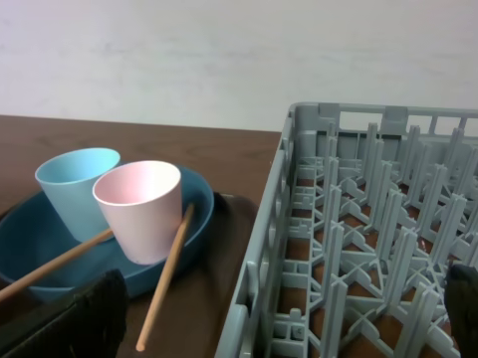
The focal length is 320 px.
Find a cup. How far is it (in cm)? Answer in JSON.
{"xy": [138, 189], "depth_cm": 32.8}
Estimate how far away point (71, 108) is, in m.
0.667
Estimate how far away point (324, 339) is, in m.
0.220
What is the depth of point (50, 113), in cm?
68.2
